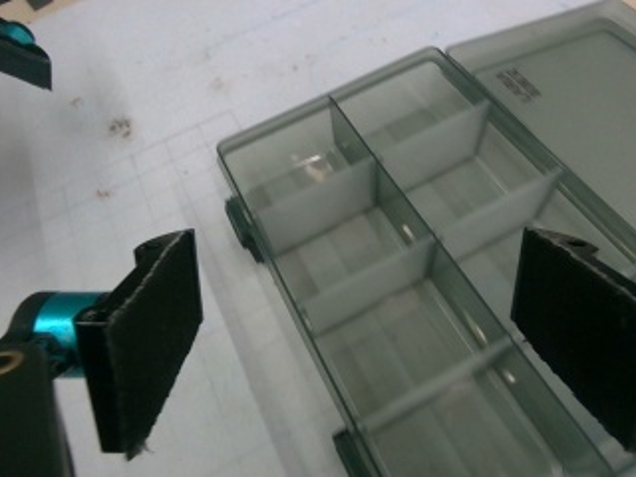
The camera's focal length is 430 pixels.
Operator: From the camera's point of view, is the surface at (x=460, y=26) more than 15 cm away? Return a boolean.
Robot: true
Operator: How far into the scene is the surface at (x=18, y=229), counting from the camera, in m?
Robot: 0.261 m
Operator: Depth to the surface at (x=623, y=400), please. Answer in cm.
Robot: 7.2 cm
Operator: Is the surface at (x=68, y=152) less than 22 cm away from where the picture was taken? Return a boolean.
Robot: false
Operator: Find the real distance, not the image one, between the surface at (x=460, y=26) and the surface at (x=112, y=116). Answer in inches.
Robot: 9.8 in
